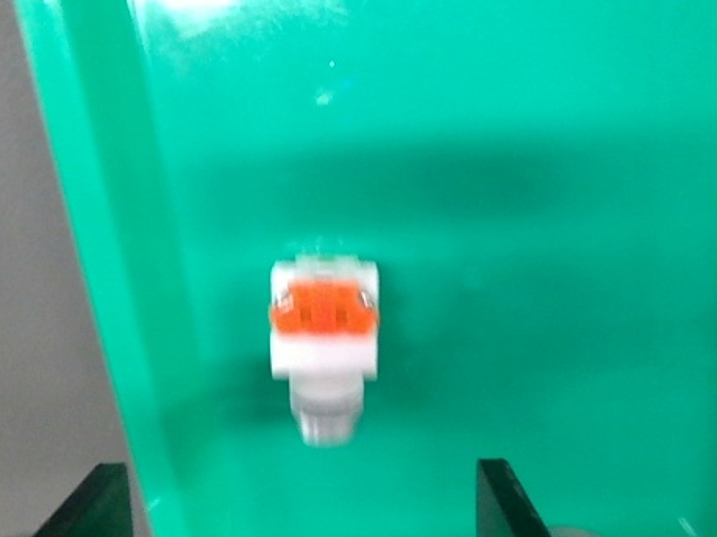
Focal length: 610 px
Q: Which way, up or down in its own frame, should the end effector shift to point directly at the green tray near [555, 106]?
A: The gripper should go up.
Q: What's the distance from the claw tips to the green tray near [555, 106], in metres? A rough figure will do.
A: About 0.15 m straight-line.
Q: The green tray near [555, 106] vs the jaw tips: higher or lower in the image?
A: The green tray near [555, 106] is higher in the image.
